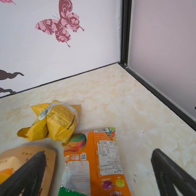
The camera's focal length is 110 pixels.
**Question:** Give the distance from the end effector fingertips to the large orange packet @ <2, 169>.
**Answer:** 0.198 m

